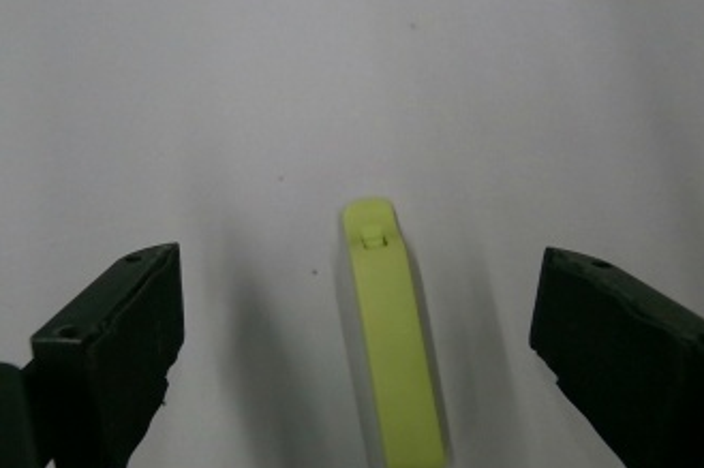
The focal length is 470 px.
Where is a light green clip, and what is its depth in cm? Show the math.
Position in the image: (377, 285)
Edges: (366, 345), (421, 335)
Size in the image = √((421 − 366)² + (345 − 335)²) = 56 px
True size ≈ 1.3 cm
Depth = focal length × true size ÷ size in the image = 470 × 1.3 ÷ 56 = 10.9 cm
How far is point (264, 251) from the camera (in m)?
0.12
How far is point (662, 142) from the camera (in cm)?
12.0
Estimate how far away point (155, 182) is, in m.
0.12
